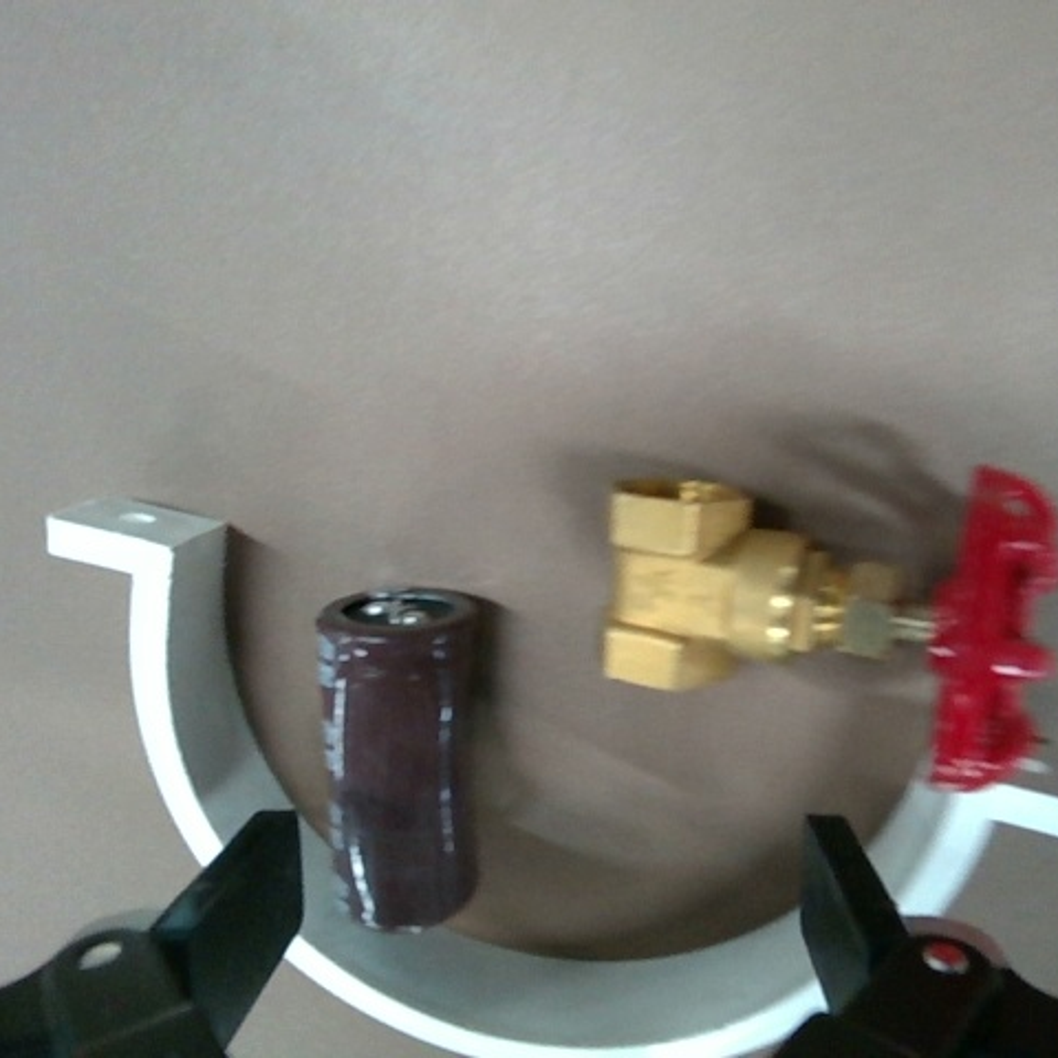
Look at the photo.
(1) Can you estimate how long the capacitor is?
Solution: I'd guess 2.6 inches.
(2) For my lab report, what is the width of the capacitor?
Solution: Just about 1.0 inches.
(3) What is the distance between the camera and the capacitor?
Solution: About 6.2 inches from the camera.
